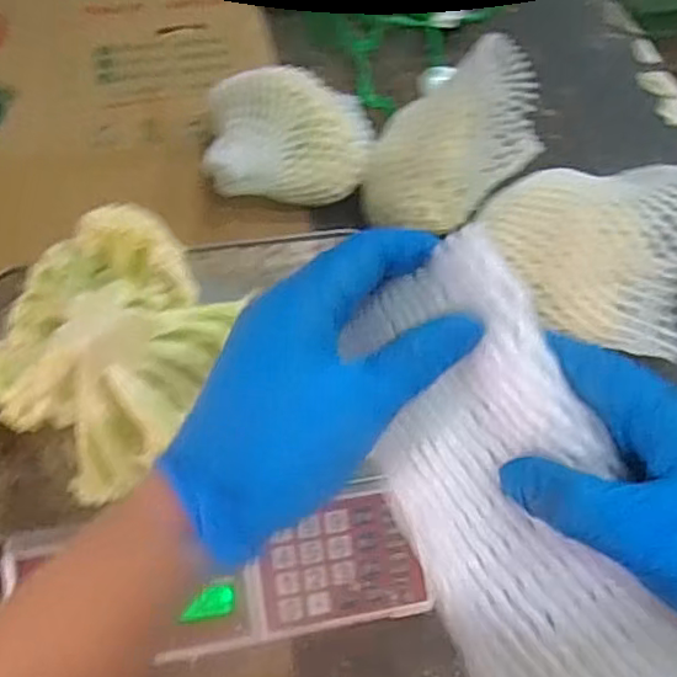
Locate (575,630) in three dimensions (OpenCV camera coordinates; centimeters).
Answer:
(8.9, 11.0, 26.8)

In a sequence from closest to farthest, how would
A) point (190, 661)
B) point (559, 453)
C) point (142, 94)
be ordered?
point (559, 453) < point (190, 661) < point (142, 94)

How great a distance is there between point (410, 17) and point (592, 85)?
0.865ft

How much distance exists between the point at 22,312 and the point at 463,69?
0.47 m

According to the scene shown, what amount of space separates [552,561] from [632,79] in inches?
34.24

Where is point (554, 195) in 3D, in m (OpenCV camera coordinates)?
(0.206, -0.137, 0.678)

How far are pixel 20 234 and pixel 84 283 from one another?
0.28 meters

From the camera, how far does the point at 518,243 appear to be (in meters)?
0.67

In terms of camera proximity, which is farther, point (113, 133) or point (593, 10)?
point (593, 10)

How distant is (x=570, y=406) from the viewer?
0.26 m

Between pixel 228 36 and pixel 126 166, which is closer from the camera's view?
pixel 126 166

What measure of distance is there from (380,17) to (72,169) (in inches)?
18.20

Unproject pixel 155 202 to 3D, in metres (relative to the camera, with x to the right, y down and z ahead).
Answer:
(-0.199, -0.148, 0.771)

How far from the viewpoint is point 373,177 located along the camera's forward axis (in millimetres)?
749

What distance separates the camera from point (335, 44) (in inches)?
36.35

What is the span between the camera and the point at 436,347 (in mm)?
262

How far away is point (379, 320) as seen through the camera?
0.955ft

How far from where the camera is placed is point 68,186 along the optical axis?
30.17 inches

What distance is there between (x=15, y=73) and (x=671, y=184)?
783 mm

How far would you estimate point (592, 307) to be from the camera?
64.1 cm

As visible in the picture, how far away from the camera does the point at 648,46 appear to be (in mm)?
971

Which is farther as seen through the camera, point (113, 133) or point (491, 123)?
point (113, 133)

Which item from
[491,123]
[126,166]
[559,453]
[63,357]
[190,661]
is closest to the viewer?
[559,453]
